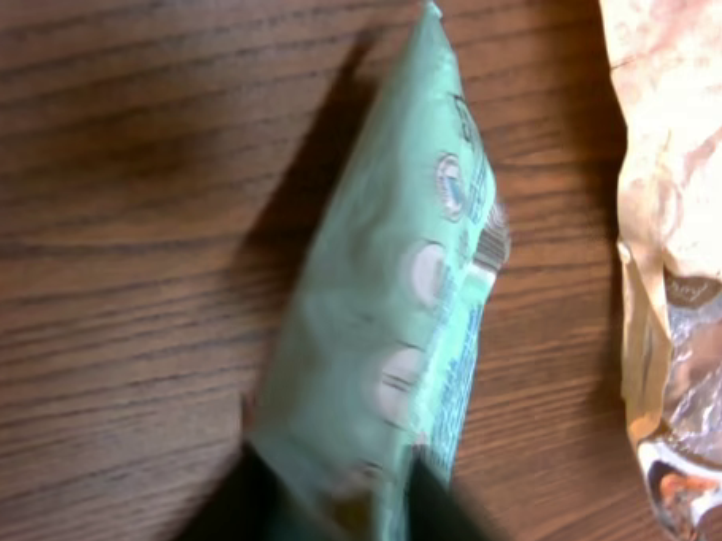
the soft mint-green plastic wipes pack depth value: 7.7 cm.
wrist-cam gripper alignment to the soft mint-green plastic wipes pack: Right 0.6 cm; up 2.5 cm.
